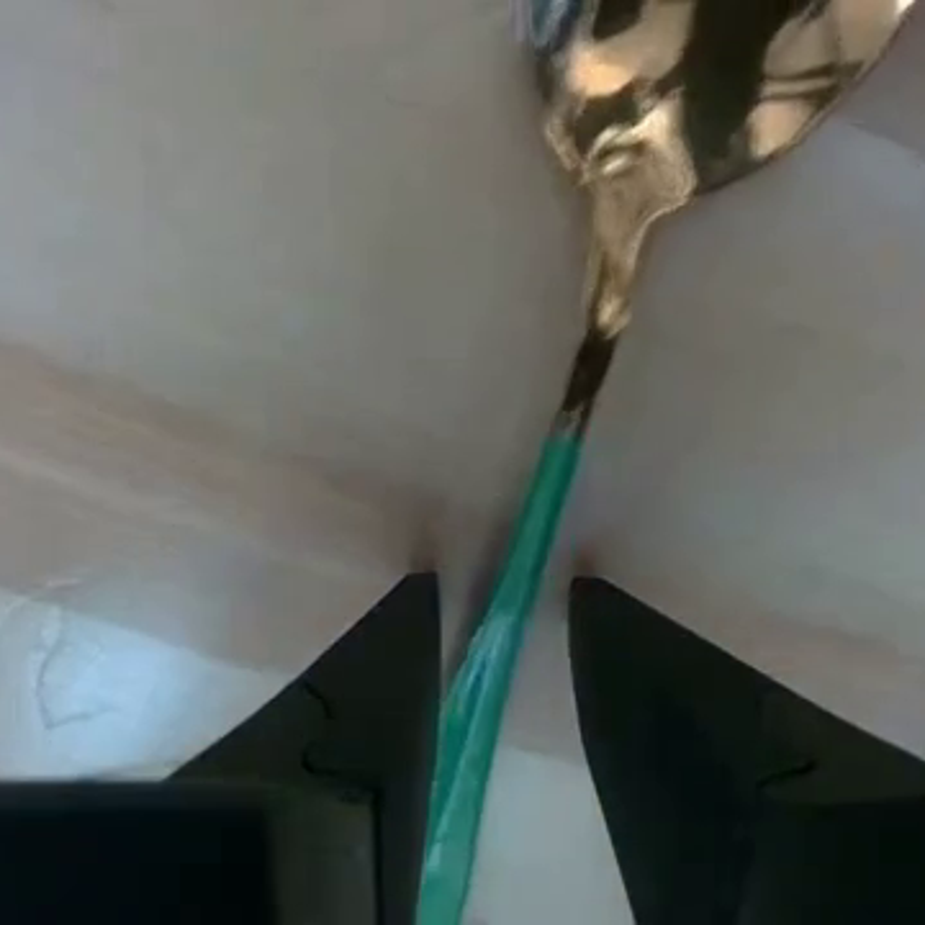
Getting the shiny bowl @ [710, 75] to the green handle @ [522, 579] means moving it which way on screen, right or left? left
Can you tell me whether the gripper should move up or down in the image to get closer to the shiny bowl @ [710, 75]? up
